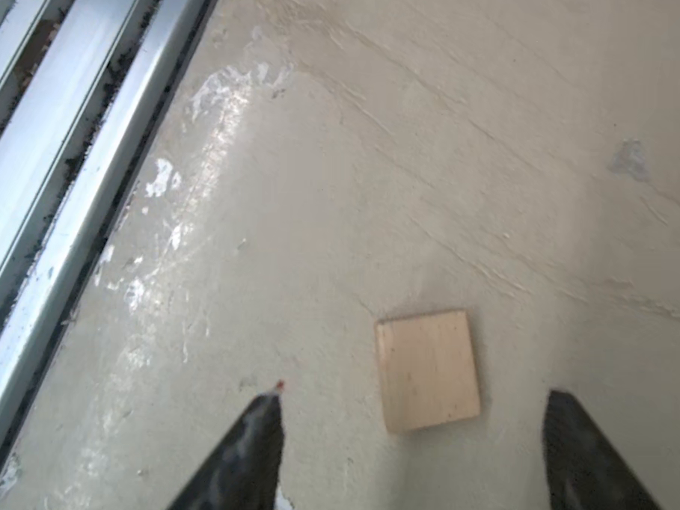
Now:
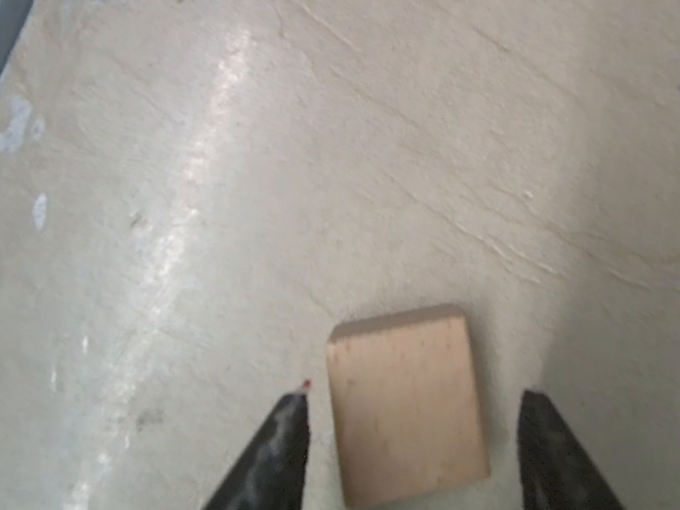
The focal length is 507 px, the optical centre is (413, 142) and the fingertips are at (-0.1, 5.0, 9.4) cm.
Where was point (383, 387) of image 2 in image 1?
[413, 354]
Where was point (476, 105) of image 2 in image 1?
[471, 174]
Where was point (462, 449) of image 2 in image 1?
[464, 396]
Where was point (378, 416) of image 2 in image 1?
[410, 372]
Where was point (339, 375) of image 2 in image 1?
[385, 345]
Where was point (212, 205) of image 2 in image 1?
[293, 236]
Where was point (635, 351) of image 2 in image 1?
[578, 345]
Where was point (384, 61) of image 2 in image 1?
[410, 142]
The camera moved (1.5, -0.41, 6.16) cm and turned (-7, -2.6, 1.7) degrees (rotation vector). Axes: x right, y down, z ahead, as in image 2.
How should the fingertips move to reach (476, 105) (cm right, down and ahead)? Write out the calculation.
Match in image 1: (471, 174)
Lens distortion: small, but non-square pixels can throw off triangulation
Depth by eye ≈ 13.2 cm
Right of the camera = (x - centre x) × depth / focal length = (476 - 413) × 13.2 / 507 = 1.6 cm
Down from the camera = (y - centre y) × depth / focal length = (105 - 142) × 13.2 / 507 = -1.0 cm
From the fingertips = (right, down, depth) - fingertips = (1.6, -1.0, 13.2) - (-0.1, 5.0, 9.4) = (1.7, -6.0, 3.8) cm
Between the fingers? no
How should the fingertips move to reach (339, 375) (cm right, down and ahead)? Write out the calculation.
Match in image 1: (385, 345)
Lens distortion: small
With the camera's turn undone = (385, 345) rotated by (7, 2.6, -1.7) degrees = (414, 276)
Parallax in y = 276 - 375 = -99 px
Pixels from centre = 276 - 142 = 134 px
Depth = (focal length × move down - pixels from centre × move ahead) / parallax = (507 × (-0.41) - 134 × 6.16) / (-99) = (-207.87 - 825.44) / (-99) = -1033.31 / (-99) = 10.4 cm
Right of the camera ≈ -1.5 cm
Down from the camera ≈ 4.5 cm
From the fingertips = (right, down, depth) - fingertips = (-1.5, 4.5, 10.4) - (-0.1, 5.0, 9.4) = (-1.4, -0.5, 1.0) cm
Between the fingers? maybe
